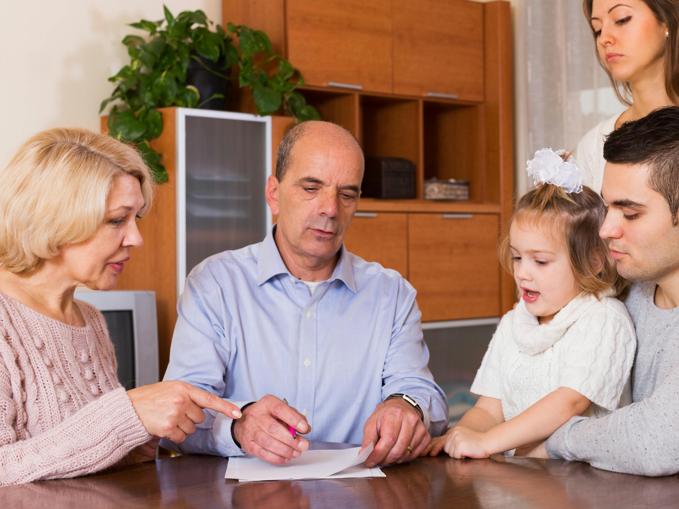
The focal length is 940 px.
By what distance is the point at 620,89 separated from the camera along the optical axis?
4270 millimetres

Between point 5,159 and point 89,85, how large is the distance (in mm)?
467

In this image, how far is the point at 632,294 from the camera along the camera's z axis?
72.9 inches

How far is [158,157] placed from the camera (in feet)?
11.9

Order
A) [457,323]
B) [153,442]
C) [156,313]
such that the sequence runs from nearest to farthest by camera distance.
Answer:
[153,442], [156,313], [457,323]

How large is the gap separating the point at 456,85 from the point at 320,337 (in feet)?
8.74

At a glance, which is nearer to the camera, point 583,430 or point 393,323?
point 583,430

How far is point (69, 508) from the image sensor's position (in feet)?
4.35

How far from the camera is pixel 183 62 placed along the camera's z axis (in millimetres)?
3690

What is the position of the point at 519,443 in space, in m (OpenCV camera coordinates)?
(0.33, 0.34, 1.70)

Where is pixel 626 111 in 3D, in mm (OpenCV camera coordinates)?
(761, -378, 2451)

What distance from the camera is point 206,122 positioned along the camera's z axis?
3696 millimetres

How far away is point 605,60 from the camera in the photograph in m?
2.35

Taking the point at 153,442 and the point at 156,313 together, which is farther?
the point at 156,313

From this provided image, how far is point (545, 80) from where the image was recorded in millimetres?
4601

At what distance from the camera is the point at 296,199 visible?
7.11 ft

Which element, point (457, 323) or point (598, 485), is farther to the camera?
point (457, 323)

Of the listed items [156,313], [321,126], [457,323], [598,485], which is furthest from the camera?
[457,323]

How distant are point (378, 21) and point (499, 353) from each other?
262 cm

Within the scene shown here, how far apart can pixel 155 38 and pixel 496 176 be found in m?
1.81

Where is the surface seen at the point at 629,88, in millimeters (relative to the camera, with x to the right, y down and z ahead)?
(765, -438, 2438)

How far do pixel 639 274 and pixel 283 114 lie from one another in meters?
2.58

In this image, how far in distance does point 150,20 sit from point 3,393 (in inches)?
107
